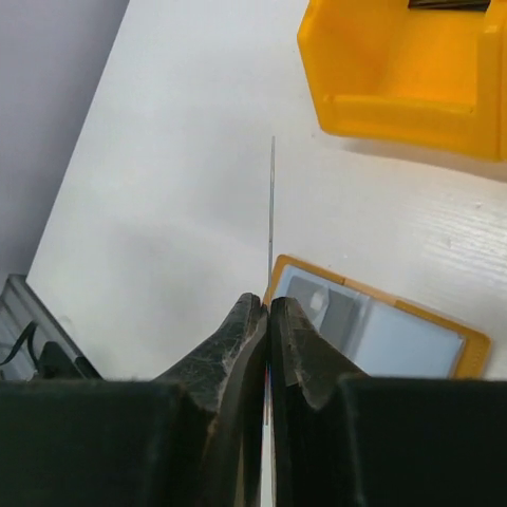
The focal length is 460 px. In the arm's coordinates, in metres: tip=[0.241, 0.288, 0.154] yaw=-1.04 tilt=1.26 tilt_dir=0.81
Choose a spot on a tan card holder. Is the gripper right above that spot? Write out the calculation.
Tan card holder: at (466, 354)
Where the gripper would land: (439, 340)
Offset right in the image ≈ 0.014 m
Offset up in the image ≈ -0.008 m
Image right, in the arm's axes = (cos(yaw), sin(yaw)) = (cos(-1.04), sin(-1.04)) = (0.506, -0.862)
Image up, in the arm's axes = (-sin(yaw), cos(yaw)) = (0.862, 0.506)
Move = offset right * image right + offset up * image up = 0.014 * (0.506, -0.862) + (-0.008) * (0.862, 0.506) = (0.000, -0.016) m
New position = tip + move = (0.241, 0.288) + (0.000, -0.016) = (0.241, 0.272) m
Length of the move = sqrt(0.000^2 + (-0.016)^2) = 0.016 m
Lined up (within 0.02 m)? 0.016 < 0.02, so yes
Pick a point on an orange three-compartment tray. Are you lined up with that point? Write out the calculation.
Orange three-compartment tray: at (402, 106)
Where the gripper would land: (439, 340)
Offset right in the image ≈ 0.010 m (as if seen from straight overhead; perspective puts the point's pixel left of the landing spot)
Offset up in the image ≈ 0.123 m
Image right, in the arm's axes = (cos(yaw), sin(yaw)) = (cos(-1.04), sin(-1.04)) = (0.506, -0.862)
Image up, in the arm's axes = (-sin(yaw), cos(yaw)) = (0.862, 0.506)
Move = offset right * image right + offset up * image up = 0.010 * (0.506, -0.862) + 0.123 * (0.862, 0.506) = (0.111, 0.054) m
New position = tip + move = (0.241, 0.288) + (0.111, 0.054) = (0.352, 0.342) m
Length of the move = sqrt(0.111^2 + 0.054^2) = 0.123 m
Lined up (within 0.02 m)? 0.123 >= 0.02, so no
